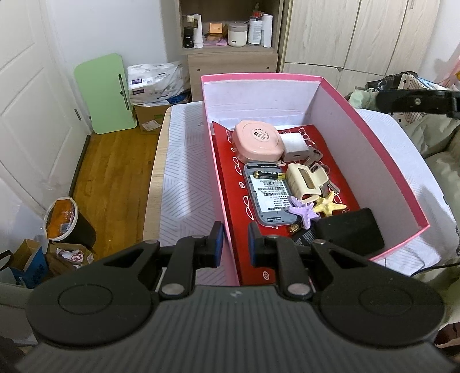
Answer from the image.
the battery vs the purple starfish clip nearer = the purple starfish clip
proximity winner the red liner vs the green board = the red liner
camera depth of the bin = 72.9 cm
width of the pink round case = 7.9 cm
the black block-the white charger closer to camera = the black block
